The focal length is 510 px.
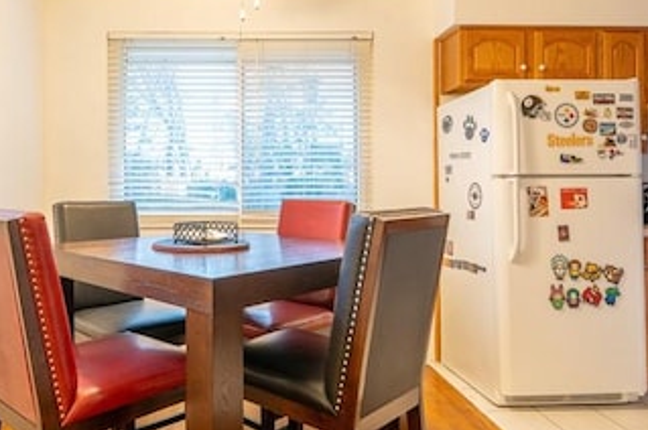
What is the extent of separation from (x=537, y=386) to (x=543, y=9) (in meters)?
2.18

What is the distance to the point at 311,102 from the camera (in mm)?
3387

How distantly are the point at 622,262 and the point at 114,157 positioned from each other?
294 centimetres

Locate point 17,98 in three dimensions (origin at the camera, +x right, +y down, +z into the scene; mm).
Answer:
(-1746, -664, 2600)

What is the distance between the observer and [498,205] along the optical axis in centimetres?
279

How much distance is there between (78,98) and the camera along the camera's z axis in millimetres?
3095

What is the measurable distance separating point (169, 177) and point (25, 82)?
1.05 metres

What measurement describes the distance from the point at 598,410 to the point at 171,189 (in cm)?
263

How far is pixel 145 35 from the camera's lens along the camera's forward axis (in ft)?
10.3

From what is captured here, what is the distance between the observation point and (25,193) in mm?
2766

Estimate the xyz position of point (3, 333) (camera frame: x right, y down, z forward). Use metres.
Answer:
(-0.83, 0.31, 1.22)

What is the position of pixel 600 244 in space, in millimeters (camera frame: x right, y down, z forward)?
(1349, 131, 2885)

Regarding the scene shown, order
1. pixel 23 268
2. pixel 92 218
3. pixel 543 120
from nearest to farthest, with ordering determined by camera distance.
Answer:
pixel 23 268 → pixel 92 218 → pixel 543 120

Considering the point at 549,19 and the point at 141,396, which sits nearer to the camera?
the point at 141,396

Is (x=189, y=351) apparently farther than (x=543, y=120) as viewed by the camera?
No

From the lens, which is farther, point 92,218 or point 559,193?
point 559,193

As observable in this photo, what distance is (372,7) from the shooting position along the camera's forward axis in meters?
3.43

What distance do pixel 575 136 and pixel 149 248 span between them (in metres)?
2.21

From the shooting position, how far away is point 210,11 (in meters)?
3.21

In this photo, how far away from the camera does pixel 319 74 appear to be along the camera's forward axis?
11.1 feet

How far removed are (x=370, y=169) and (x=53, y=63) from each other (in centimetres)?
221

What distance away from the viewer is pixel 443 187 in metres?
3.38

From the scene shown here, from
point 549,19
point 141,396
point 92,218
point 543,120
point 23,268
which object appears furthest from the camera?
point 549,19
